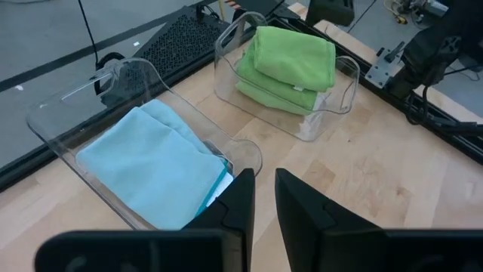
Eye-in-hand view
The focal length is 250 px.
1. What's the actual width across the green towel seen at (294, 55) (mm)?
157
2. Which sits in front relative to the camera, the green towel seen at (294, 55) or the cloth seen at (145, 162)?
cloth
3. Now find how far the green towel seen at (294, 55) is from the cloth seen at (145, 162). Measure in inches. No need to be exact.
13
